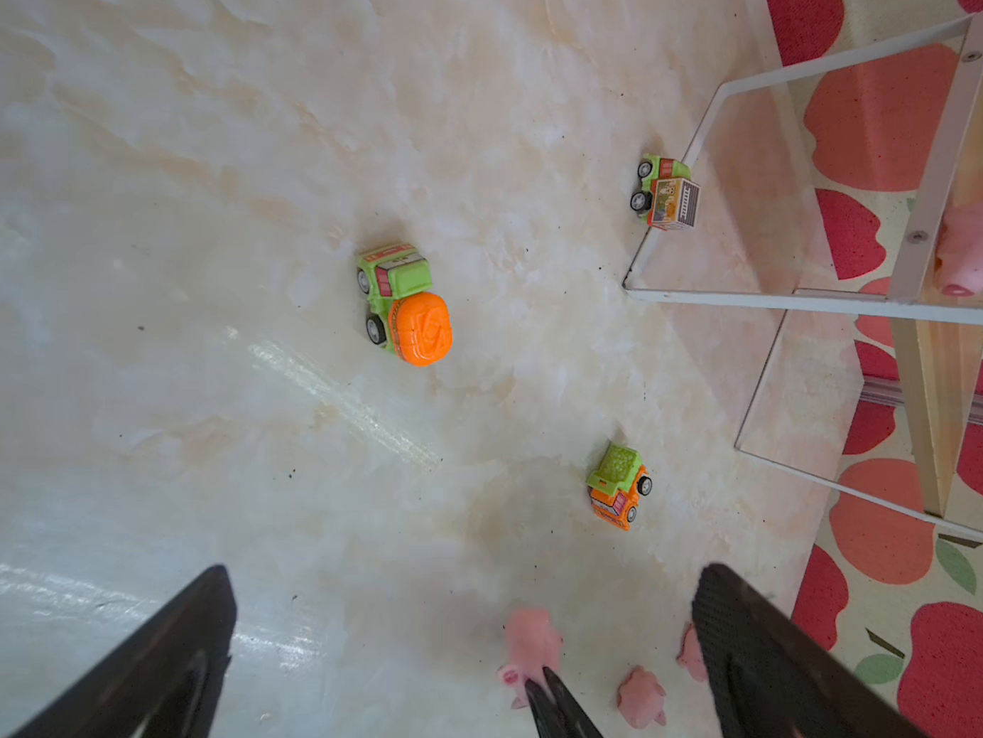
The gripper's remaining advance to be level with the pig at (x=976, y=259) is 6.2 in.
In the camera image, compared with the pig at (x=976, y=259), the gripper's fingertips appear lower.
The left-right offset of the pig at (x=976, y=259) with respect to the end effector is 10.1 in to the right.
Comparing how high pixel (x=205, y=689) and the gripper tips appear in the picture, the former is lower.
